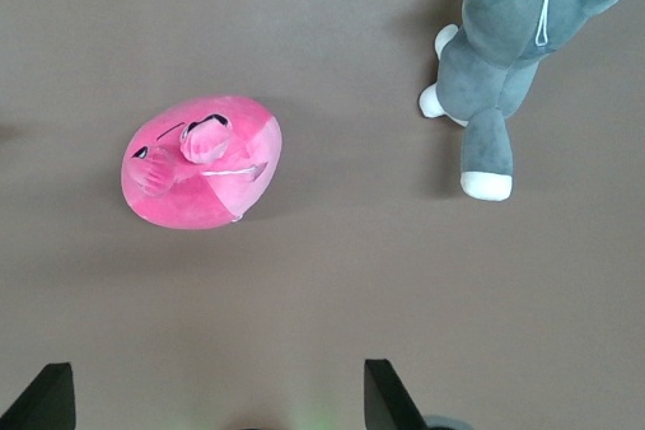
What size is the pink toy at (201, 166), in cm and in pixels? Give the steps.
True span ≈ 14.2 cm
Edge pixels: (201, 98), (201, 228)
Apparent span = 228 - 98 = 130 px
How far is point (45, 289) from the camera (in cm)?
68.1
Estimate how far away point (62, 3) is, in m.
0.598
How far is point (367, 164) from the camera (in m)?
0.635
